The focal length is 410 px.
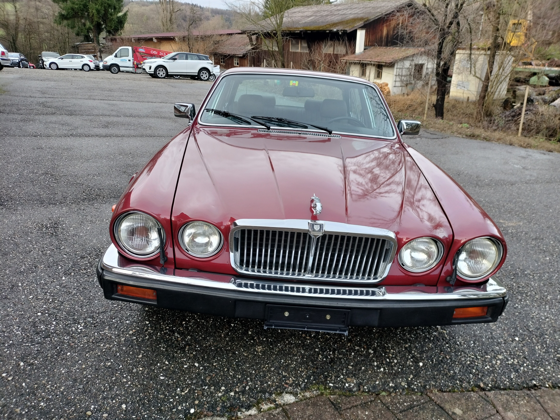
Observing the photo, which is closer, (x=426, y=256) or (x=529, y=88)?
(x=426, y=256)

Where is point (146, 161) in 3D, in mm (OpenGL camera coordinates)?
(-2112, 774, -6457)

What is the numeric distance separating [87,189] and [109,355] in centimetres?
323

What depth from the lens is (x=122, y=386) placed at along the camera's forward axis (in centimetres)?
219

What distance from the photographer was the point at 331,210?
2.19m

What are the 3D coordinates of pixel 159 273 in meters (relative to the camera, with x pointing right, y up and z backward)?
(-0.63, -0.34, -2.14)

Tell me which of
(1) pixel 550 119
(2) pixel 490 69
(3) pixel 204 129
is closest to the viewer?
(3) pixel 204 129

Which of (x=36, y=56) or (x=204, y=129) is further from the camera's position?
(x=36, y=56)

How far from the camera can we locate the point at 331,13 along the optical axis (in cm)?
3322

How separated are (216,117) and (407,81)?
23.2 metres

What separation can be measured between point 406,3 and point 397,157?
19662mm

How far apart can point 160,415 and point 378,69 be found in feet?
96.4

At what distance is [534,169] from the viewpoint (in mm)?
7828

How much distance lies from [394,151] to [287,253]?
1.47 meters

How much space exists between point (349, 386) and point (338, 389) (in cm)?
7

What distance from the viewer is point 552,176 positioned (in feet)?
24.3

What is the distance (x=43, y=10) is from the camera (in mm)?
50125

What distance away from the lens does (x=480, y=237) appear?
7.18 feet

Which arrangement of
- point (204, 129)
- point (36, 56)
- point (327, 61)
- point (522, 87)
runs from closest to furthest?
point (204, 129)
point (522, 87)
point (327, 61)
point (36, 56)

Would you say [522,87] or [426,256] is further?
[522,87]

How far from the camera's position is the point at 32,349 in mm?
2383

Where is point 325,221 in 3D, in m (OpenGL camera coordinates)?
(0.23, -0.06, -2.11)

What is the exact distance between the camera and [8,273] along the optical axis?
3.15m
